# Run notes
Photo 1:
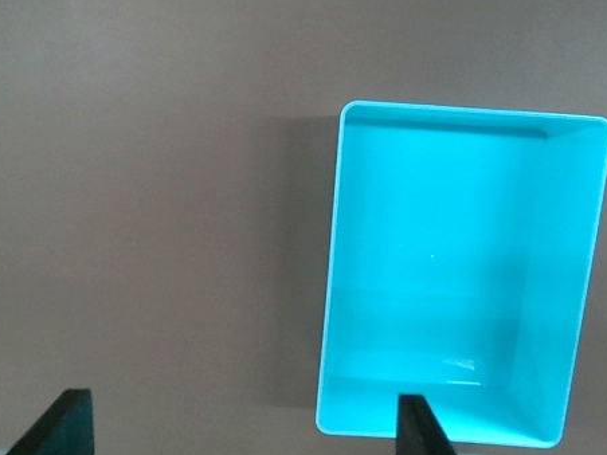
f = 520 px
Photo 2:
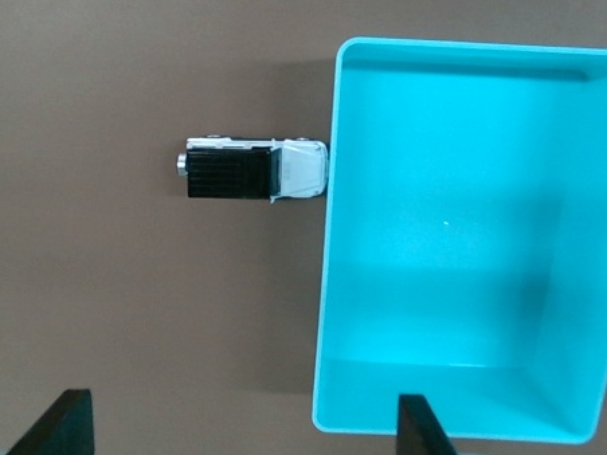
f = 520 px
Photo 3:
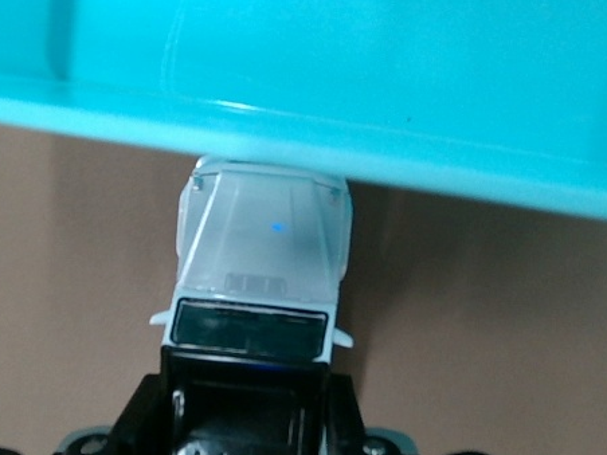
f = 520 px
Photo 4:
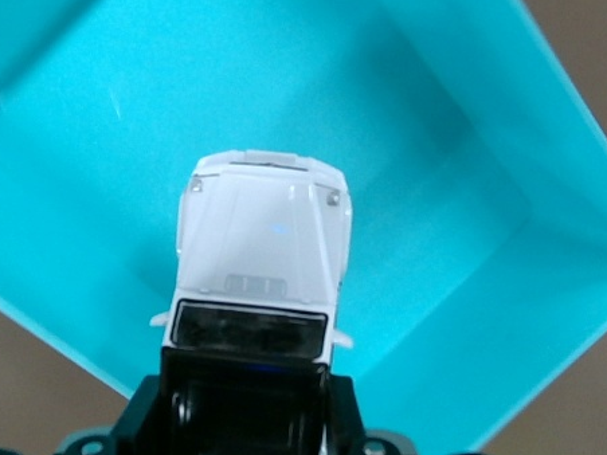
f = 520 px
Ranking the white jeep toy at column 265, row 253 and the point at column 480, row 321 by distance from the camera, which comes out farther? The point at column 480, row 321, by depth.
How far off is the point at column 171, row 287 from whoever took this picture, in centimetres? The point at column 171, row 287 sits about 32.3 centimetres away.
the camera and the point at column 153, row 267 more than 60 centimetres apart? No.
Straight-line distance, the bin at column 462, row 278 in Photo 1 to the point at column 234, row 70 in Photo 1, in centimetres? My estimate is 33.8 centimetres.
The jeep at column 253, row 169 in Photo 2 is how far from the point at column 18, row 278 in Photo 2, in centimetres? It's about 27.1 centimetres.
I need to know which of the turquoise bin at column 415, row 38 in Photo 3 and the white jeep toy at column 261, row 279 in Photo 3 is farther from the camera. The turquoise bin, by depth.
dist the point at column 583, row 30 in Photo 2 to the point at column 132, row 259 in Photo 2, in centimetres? Around 45.8 centimetres, point to point.
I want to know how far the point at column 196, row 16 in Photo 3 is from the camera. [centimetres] Somewhere near 17.3 centimetres.
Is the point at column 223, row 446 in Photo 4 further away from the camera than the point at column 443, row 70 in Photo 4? No.
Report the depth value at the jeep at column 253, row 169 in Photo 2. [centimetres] Roughly 43.1 centimetres.
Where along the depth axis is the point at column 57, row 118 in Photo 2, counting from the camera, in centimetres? About 46.0 centimetres.
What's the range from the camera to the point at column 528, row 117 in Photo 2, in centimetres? The point at column 528, row 117 in Photo 2 sits about 46.9 centimetres away.
